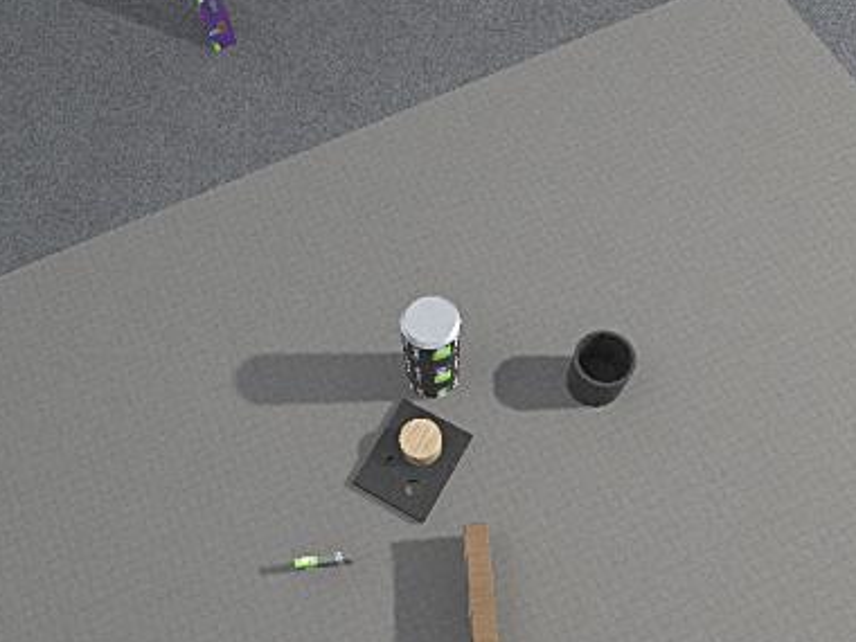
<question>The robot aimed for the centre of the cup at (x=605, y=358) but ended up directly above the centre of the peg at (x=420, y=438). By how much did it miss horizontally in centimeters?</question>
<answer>around 18.8 centimeters</answer>
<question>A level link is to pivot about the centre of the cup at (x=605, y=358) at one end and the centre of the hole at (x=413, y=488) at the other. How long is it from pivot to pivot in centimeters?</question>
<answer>around 21.4 centimeters</answer>
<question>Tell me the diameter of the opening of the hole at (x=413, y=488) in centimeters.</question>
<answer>around 1.7 centimeters</answer>
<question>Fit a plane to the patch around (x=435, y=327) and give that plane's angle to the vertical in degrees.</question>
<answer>around 89°</answer>
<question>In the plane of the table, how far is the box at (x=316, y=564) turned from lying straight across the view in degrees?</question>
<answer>around 9°</answer>
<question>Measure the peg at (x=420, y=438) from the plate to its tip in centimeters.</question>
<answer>around 2.6 centimeters</answer>
